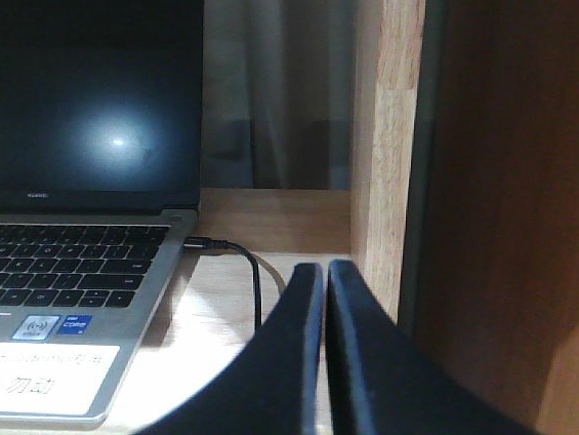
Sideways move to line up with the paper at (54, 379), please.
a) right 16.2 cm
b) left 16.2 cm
b
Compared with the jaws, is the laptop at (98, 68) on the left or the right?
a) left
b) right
a
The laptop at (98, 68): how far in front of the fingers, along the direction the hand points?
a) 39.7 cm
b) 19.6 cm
a
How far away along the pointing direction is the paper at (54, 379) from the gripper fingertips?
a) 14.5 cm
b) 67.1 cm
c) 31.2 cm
a
